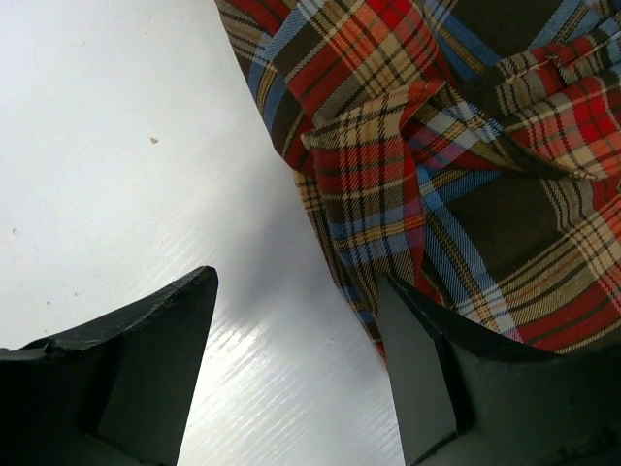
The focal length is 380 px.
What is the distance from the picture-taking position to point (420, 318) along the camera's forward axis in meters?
0.09

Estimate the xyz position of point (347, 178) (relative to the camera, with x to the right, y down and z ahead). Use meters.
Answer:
(0.014, -0.022, 0.144)

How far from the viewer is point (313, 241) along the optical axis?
0.21 metres

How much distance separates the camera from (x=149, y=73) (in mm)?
210

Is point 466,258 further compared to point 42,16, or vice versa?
point 42,16

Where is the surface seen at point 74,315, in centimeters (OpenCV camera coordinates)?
(-13.0, 4.3, 20.8)

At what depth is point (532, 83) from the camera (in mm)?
171

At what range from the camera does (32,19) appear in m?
0.21

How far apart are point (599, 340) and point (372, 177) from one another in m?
0.13

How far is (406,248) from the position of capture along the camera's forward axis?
0.493 ft

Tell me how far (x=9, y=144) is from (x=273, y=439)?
0.22 m

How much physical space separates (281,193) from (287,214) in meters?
0.01

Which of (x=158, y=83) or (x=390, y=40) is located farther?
(x=158, y=83)

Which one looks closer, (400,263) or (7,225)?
(400,263)

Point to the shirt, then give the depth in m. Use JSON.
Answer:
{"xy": [466, 146], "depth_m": 0.151}

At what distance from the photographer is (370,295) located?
6.50 inches

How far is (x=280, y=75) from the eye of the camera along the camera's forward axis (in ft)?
0.54

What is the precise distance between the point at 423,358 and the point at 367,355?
12.9cm
